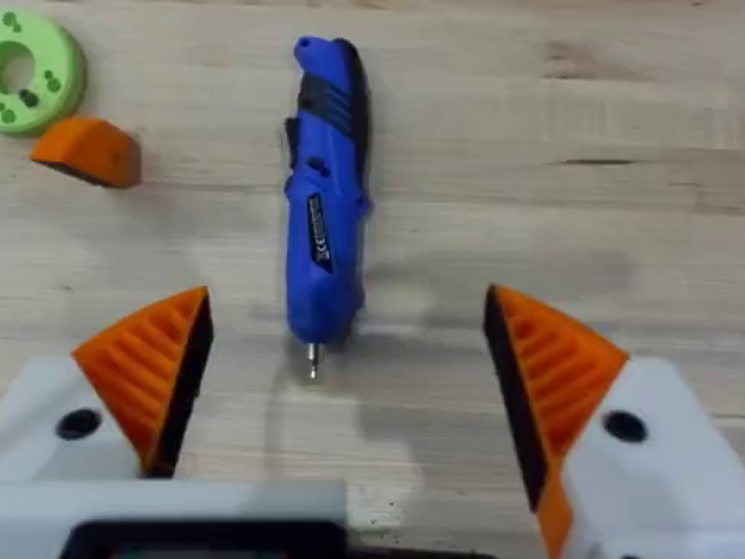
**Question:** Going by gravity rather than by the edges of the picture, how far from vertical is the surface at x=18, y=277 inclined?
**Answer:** ~90°

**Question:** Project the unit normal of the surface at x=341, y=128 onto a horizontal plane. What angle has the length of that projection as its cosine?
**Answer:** ~77°

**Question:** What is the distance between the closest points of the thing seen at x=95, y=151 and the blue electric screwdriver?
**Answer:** ~0.11 metres

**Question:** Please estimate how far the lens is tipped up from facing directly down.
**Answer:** ~1°

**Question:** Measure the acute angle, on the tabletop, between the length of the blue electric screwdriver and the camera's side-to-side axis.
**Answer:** ~90°

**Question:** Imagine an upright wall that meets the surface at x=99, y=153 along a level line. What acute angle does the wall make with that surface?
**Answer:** ~5°

